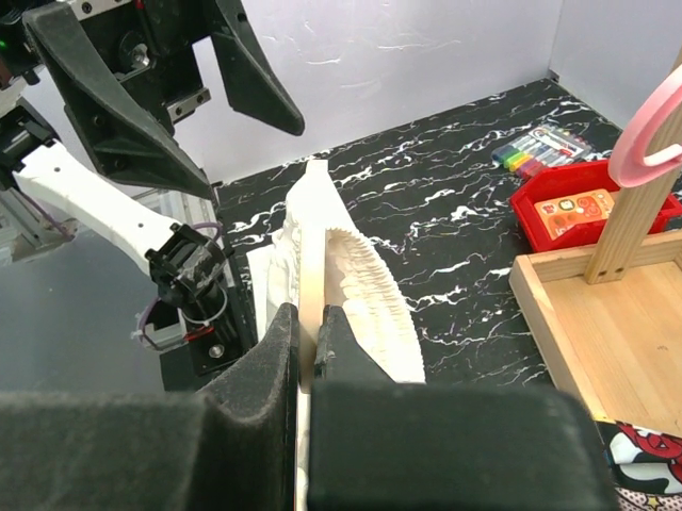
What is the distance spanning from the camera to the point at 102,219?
1.766 feet

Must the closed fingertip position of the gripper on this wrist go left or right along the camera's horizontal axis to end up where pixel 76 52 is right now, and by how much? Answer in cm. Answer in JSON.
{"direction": "left", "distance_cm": 12.6}

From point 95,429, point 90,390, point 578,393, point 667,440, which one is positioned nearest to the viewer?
point 95,429

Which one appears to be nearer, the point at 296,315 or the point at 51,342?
the point at 296,315

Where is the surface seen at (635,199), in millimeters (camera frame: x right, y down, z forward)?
(314, -60, 491)

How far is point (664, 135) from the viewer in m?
0.428

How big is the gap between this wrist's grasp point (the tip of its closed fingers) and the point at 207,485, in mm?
110

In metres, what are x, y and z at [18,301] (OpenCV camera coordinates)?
(-0.511, 0.073, 0.722)

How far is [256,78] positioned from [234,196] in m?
0.532

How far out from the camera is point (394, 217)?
2.414 feet

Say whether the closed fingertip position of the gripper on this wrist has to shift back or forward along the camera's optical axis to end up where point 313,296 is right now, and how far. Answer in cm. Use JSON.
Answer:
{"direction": "back", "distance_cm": 2.4}

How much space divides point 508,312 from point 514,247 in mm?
113

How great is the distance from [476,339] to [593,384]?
0.137 meters

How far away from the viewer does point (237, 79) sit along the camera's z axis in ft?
1.034

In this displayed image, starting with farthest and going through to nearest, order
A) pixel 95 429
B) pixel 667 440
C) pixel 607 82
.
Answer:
pixel 607 82 → pixel 667 440 → pixel 95 429

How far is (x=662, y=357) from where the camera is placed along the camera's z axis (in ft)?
1.754

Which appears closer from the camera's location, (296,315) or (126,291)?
(296,315)

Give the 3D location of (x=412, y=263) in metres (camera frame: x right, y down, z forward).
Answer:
(0.104, 0.012, 0.673)

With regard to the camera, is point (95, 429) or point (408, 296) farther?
point (408, 296)

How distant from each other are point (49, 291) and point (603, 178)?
33.97 inches

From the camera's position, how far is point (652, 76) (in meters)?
0.750

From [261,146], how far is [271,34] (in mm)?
196

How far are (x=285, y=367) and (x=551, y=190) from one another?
0.672 meters

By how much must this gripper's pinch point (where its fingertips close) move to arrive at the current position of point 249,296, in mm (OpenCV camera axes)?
(-124, 41, 523)

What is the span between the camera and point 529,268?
580mm

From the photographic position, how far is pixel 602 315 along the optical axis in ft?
1.896

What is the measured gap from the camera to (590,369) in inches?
21.11
